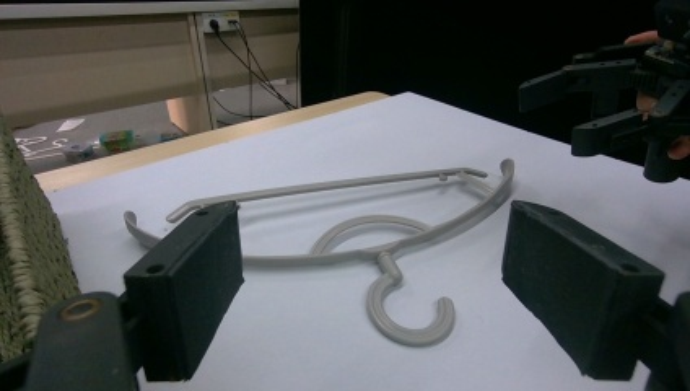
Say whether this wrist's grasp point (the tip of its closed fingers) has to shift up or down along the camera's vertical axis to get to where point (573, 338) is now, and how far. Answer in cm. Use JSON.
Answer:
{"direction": "down", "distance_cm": 2.3}

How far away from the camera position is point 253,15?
1664 mm

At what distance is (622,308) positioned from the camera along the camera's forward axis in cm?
6.7

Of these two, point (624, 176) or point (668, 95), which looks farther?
point (624, 176)

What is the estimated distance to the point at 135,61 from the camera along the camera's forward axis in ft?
4.777

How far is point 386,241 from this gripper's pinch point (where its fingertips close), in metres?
0.222

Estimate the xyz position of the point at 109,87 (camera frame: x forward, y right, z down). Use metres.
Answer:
(1.441, -0.968, -0.447)

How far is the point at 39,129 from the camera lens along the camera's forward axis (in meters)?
2.006

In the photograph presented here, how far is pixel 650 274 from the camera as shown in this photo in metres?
0.064

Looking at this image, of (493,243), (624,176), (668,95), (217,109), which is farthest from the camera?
(217,109)

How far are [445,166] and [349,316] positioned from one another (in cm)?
26.8

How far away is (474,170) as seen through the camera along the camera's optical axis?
416mm

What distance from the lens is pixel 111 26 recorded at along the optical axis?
1352mm

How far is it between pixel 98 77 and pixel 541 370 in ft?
5.639

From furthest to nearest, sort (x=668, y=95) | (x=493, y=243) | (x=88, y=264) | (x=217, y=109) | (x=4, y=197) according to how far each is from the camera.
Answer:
(x=217, y=109) → (x=493, y=243) → (x=88, y=264) → (x=668, y=95) → (x=4, y=197)

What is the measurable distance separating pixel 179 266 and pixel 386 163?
40.3cm

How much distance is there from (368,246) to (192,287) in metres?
0.259

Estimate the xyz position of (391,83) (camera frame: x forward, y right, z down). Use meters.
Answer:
(1.383, 0.182, -0.439)

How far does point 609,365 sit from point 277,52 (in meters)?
1.963

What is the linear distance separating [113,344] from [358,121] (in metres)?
0.547

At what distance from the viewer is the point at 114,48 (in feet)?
4.559

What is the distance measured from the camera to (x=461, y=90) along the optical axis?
3.686 ft

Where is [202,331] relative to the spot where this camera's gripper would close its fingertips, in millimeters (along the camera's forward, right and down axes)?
(-37, -41, 22)

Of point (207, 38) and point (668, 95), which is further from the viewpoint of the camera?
point (207, 38)

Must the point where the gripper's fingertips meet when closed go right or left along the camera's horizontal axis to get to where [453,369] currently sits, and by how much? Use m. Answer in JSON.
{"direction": "right", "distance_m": 0.061}

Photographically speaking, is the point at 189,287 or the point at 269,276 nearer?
the point at 189,287

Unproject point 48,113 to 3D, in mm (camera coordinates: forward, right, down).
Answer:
(1351, -1147, -319)
